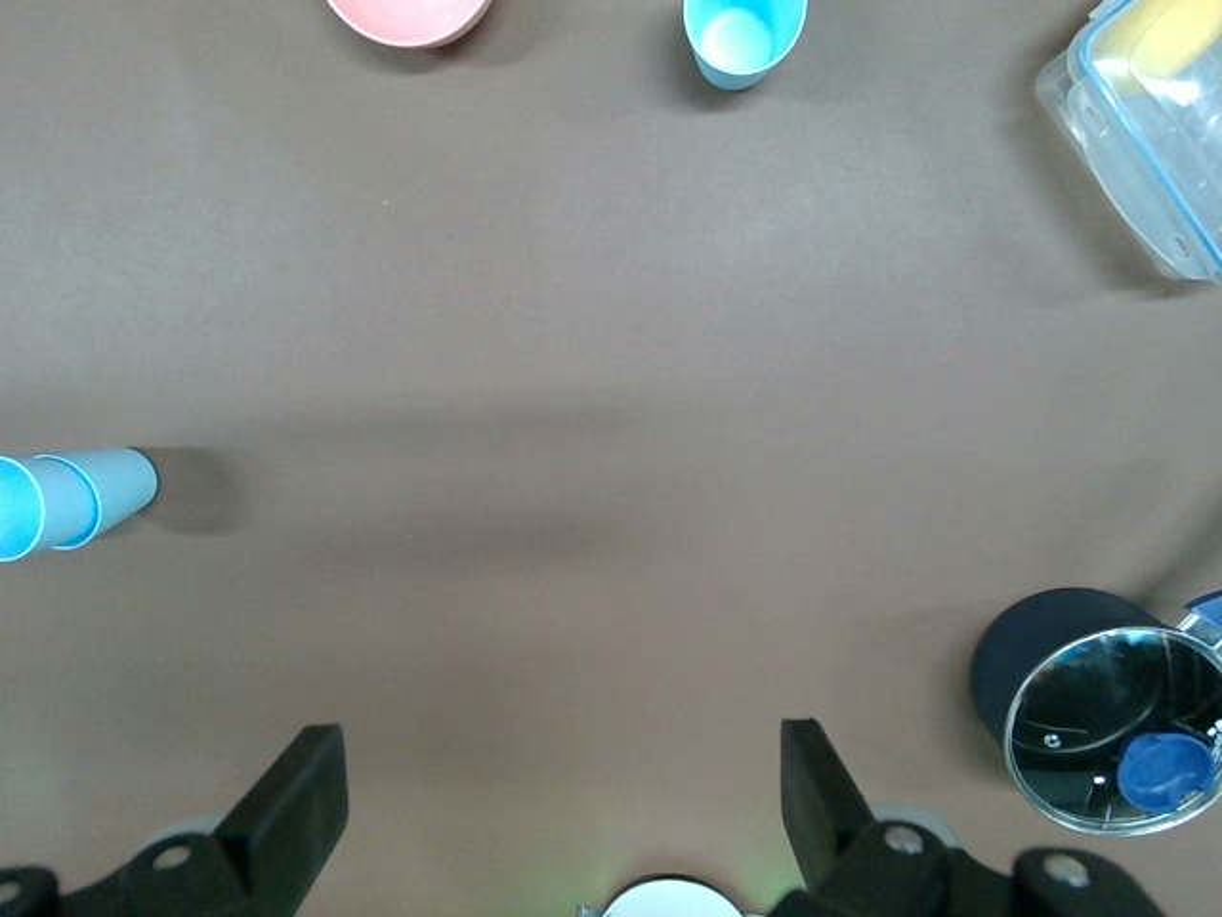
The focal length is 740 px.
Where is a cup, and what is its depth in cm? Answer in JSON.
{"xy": [739, 39], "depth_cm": 53.2}
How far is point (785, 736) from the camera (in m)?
0.15
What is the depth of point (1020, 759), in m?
0.57
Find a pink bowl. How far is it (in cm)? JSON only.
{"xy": [405, 33], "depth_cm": 53.9}
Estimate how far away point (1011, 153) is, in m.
0.54
